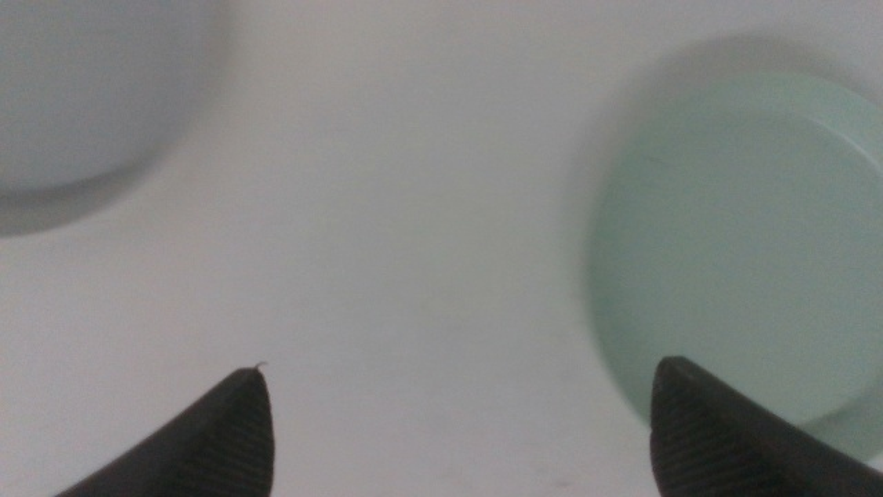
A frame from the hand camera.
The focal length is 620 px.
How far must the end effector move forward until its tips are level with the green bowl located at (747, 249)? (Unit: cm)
It's 18.4 centimetres.

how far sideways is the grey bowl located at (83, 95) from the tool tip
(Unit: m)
Estimate: 0.157 metres to the left.

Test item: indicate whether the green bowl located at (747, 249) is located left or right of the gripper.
I'd say right.

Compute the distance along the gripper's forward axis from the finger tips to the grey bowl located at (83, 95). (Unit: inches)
Around 6.9 inches forward.

